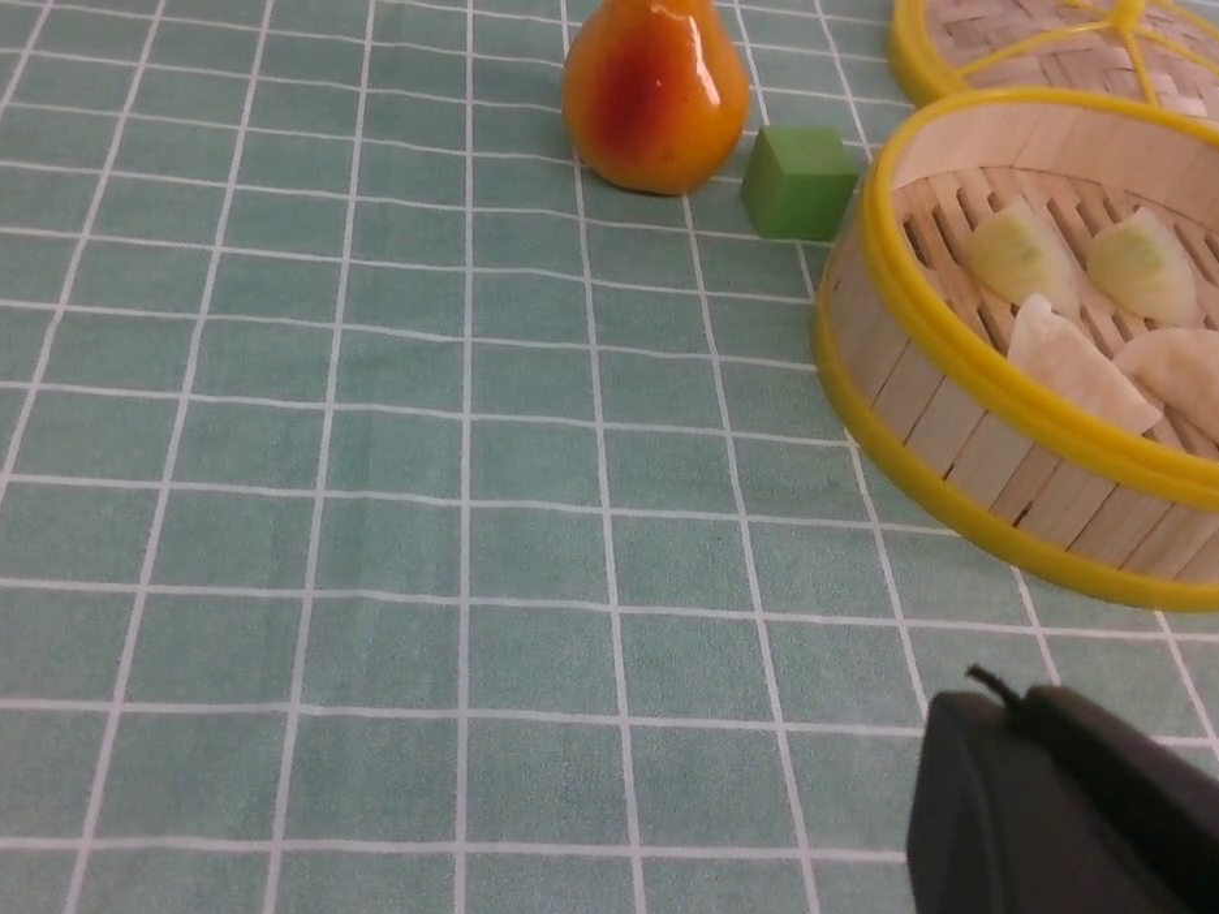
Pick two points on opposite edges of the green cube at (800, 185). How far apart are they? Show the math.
True span ≈ 4.7 cm
Edges: (800, 126), (800, 238)
Span in the image = 238 - 126 = 112 px
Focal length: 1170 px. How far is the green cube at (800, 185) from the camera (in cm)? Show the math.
Distance = focal length · true span / span in the image = 1170 · 4.7 / 112 = 49.1 cm
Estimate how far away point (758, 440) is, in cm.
43.2
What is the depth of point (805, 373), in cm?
45.9
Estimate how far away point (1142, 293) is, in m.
0.462
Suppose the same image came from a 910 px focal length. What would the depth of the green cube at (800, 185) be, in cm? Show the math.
Distance = focal length · true span / span in the image = 910 · 4.7 / 112 = 38.2 cm
